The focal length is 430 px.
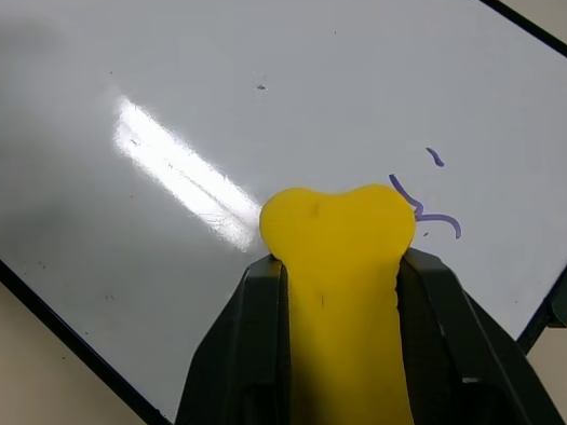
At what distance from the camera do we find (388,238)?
0.098m

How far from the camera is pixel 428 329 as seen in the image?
0.073 meters

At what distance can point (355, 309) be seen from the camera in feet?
0.305

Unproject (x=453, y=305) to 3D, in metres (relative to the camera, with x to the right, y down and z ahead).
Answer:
(0.029, 0.016, 0.072)

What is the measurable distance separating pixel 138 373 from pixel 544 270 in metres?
0.114

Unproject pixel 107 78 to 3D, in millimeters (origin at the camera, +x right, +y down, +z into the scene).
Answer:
(-55, -42, 135)

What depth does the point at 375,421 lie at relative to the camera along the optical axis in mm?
85

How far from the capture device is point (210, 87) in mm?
136

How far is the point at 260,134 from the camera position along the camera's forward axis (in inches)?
5.18

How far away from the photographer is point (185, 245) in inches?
4.65

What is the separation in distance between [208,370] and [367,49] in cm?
12.0

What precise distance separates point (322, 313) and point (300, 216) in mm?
24

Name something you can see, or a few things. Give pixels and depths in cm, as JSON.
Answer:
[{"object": "eraser", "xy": [337, 282], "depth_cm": 9.5}, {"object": "drawings", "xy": [434, 216], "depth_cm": 12.5}]

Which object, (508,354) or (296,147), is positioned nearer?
(508,354)

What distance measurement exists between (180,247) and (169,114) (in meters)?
0.042

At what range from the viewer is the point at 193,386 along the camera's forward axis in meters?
0.064

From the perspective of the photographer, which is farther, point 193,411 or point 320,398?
point 320,398

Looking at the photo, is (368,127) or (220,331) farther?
(368,127)
